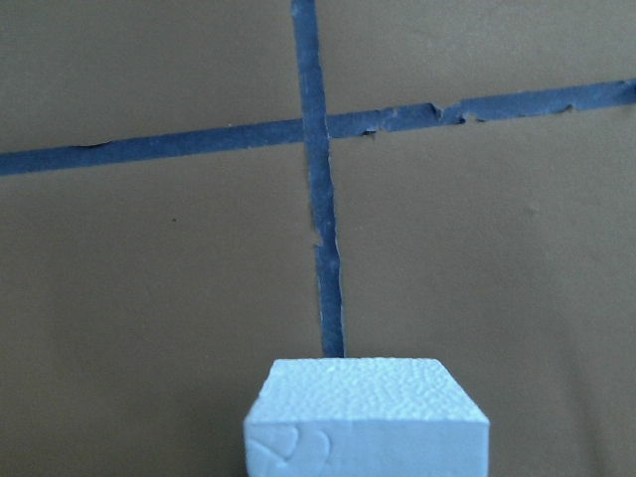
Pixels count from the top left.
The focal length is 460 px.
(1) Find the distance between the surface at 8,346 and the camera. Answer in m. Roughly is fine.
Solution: 0.19 m
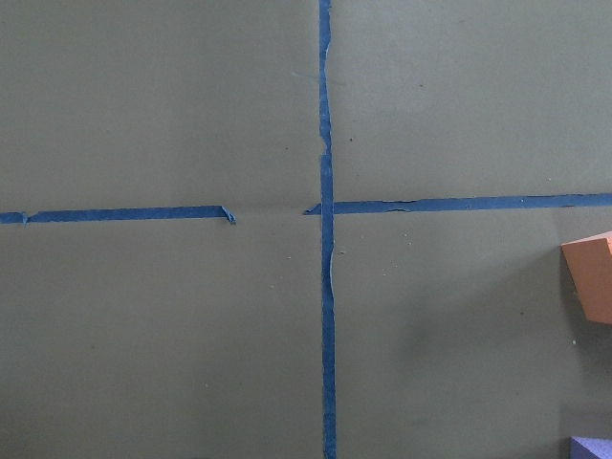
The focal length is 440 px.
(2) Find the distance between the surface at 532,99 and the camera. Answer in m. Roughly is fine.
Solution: 0.36 m
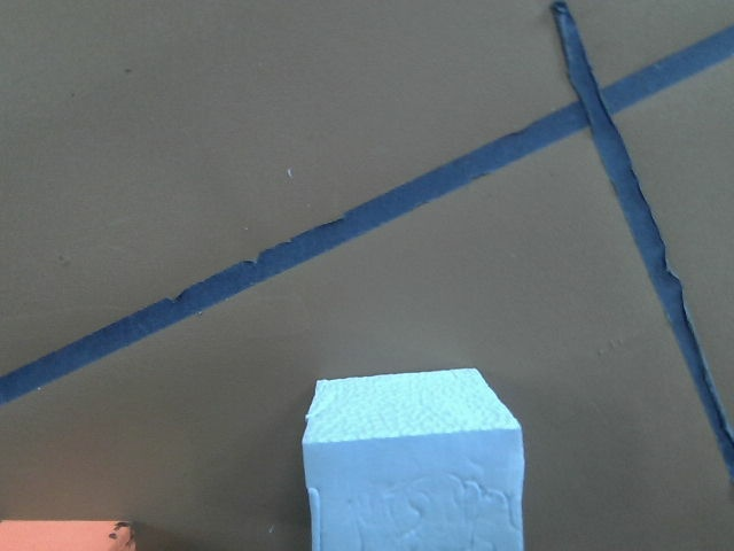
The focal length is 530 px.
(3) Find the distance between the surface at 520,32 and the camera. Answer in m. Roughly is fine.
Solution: 0.19 m
